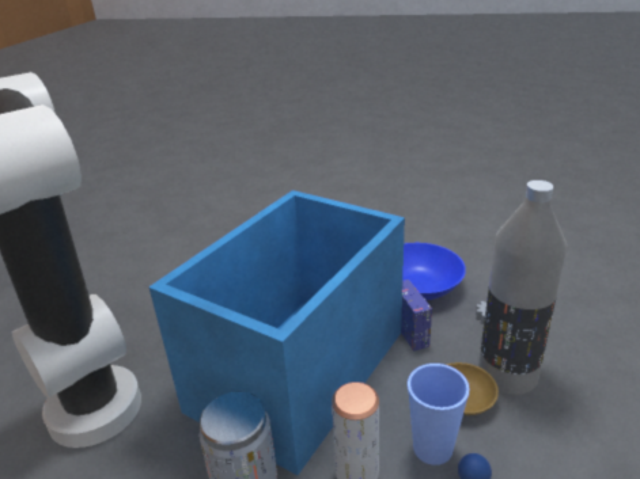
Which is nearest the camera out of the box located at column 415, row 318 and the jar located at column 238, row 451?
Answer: In the depth comparison of the box located at column 415, row 318 and the jar located at column 238, row 451, the closer one is the jar.
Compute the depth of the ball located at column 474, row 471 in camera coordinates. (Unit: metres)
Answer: The ball located at column 474, row 471 has a depth from the camera of 0.614 meters.
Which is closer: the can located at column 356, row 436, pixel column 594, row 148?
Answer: Of the can located at column 356, row 436 and pixel column 594, row 148, the lower depth value goes to the can located at column 356, row 436.
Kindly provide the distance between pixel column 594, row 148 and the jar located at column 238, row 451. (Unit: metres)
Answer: Measured point to point, pixel column 594, row 148 and the jar located at column 238, row 451 are 1.383 meters apart.
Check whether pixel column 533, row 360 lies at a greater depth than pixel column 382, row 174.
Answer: no
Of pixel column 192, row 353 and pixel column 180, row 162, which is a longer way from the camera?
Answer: Of pixel column 192, row 353 and pixel column 180, row 162, the more remote from the camera is pixel column 180, row 162.
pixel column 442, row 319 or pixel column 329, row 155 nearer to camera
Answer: Of pixel column 442, row 319 and pixel column 329, row 155, nearest the camera position is pixel column 442, row 319.
